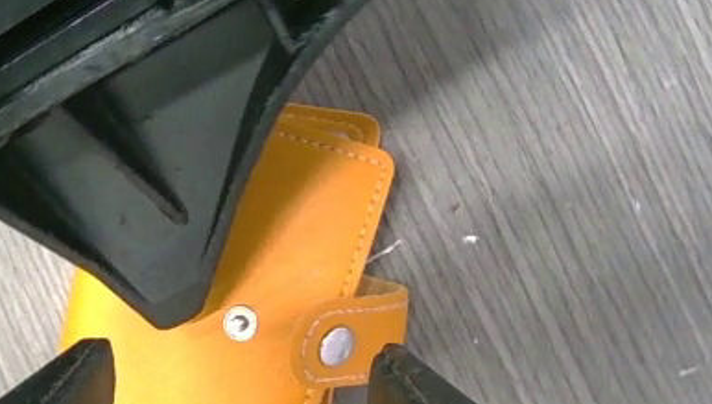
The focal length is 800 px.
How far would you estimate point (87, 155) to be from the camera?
0.152m

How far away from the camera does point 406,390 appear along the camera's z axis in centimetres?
11.7

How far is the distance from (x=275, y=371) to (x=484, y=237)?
65mm

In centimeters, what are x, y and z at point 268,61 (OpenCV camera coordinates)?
(-1.6, -2.6, 14.8)

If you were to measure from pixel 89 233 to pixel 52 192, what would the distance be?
1.3cm

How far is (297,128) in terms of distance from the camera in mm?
200

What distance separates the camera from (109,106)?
0.146 m

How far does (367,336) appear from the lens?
195 millimetres

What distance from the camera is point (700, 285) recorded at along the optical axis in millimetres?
210

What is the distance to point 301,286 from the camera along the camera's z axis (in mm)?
194

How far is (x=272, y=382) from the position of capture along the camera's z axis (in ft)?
0.631

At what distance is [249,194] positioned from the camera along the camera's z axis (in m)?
0.197

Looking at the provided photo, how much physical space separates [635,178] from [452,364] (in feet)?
0.215

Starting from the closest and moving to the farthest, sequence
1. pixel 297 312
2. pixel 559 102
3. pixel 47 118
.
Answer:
pixel 47 118 → pixel 297 312 → pixel 559 102

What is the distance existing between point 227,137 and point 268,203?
40 mm

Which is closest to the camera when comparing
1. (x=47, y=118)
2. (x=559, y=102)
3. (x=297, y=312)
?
(x=47, y=118)

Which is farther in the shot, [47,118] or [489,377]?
[489,377]

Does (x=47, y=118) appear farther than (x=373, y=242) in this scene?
No

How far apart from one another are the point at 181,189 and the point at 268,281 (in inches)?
1.61

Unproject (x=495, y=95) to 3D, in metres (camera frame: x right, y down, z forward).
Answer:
(0.035, -0.027, 0.215)

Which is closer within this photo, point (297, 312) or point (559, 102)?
point (297, 312)

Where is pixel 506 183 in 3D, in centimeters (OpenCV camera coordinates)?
(3.8, -0.4, 21.4)

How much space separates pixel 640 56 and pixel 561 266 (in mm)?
56
